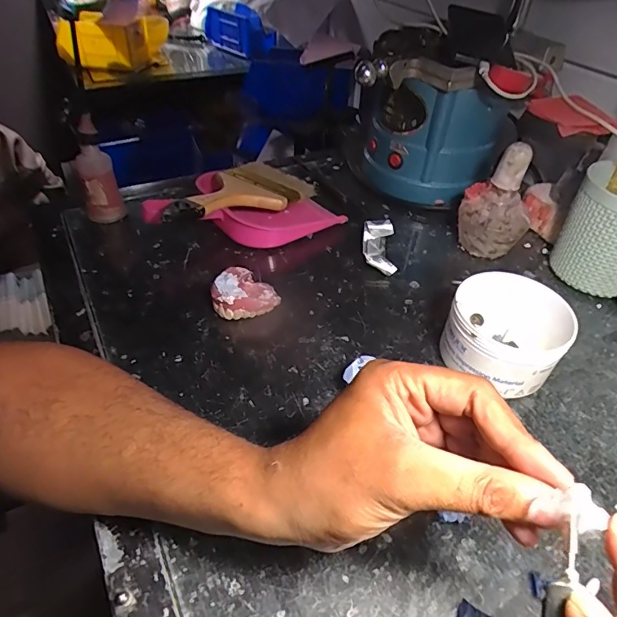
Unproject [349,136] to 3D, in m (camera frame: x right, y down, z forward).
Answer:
(0.060, -0.247, 0.649)

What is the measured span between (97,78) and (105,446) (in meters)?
0.957

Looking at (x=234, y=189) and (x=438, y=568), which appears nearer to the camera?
(x=438, y=568)

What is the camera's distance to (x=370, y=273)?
478mm

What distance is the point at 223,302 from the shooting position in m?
0.406

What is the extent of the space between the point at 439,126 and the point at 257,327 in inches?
12.15

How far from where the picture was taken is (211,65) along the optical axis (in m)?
1.025

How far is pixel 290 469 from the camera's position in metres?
0.211

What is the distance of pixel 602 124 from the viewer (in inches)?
16.45

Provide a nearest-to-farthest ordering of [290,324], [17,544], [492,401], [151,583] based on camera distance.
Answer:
[492,401] → [151,583] → [290,324] → [17,544]

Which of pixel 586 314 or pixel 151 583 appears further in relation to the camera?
pixel 586 314

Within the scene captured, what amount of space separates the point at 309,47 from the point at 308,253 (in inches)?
23.52

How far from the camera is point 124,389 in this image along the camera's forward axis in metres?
0.276

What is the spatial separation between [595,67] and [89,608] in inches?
32.56

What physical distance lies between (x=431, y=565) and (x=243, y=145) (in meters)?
0.862

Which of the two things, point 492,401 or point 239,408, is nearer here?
point 492,401

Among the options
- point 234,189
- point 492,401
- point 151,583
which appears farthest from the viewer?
point 234,189

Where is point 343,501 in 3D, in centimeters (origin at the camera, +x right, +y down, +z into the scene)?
(1.5, 8.3, 19.3)

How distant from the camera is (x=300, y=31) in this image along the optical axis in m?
0.885

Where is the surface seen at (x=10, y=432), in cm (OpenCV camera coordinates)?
(-16.8, 7.0, 25.5)

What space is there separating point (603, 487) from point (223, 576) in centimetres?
26.5

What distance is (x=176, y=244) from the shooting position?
1.635 ft

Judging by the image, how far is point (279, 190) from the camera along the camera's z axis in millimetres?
551
